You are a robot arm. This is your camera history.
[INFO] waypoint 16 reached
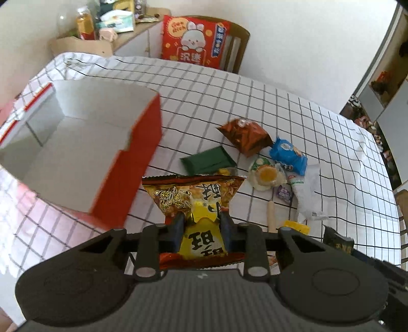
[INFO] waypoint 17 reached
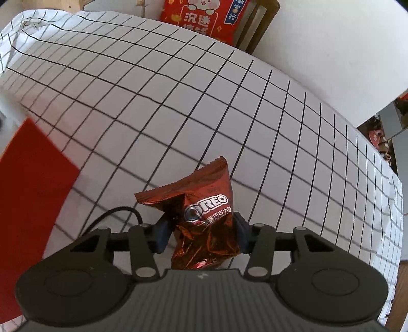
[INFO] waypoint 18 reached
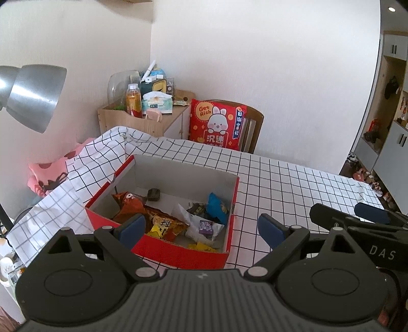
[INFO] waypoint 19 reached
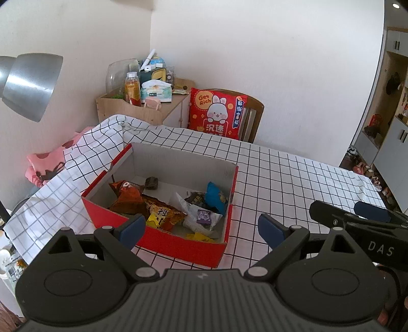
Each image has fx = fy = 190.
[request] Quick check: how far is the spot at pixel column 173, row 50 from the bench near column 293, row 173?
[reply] About 42.2 inches, straight-line.
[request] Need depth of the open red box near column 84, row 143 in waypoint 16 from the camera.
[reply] 13.2 inches or so.
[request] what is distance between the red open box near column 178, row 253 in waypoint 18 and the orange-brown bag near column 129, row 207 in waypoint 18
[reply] My estimate is 5.3 inches.
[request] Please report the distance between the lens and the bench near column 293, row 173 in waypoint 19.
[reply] Roughly 24.0 inches from the viewpoint.
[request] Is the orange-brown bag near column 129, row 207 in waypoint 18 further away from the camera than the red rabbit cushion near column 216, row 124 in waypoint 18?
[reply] No.
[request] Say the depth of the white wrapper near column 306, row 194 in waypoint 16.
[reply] Around 11.3 inches.
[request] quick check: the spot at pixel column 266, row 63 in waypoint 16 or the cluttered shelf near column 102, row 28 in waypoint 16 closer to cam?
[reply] The cluttered shelf near column 102, row 28 in waypoint 16 is in front.
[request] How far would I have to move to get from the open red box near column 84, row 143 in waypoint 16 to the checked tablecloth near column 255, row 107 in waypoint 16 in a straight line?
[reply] ~15.9 inches
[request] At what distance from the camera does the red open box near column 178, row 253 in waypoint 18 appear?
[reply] It's 12.2 inches away.
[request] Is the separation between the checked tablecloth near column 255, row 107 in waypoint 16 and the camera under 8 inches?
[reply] No.
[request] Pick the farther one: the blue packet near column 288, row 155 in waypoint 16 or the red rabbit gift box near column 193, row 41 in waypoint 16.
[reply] The more distant is the red rabbit gift box.
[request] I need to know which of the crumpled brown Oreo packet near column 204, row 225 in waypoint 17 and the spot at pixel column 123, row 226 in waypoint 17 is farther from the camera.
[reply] The spot at pixel column 123, row 226 in waypoint 17, it's more distant.
